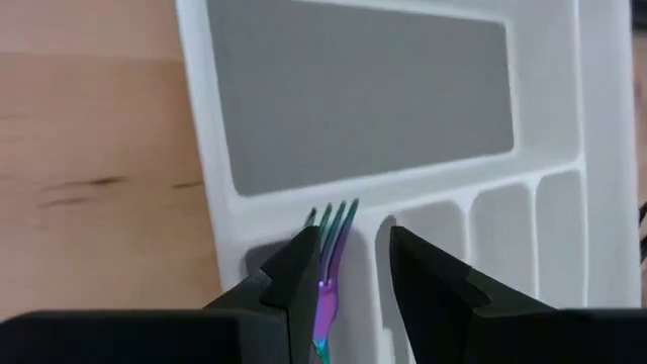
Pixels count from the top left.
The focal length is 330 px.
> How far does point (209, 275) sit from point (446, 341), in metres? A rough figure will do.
About 0.11 m.
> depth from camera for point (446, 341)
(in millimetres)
It's about 67 mm away.
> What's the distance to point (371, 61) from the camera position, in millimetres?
It's 182 mm away.
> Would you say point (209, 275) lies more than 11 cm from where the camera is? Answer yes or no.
yes
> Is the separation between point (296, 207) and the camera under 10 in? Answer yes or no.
yes
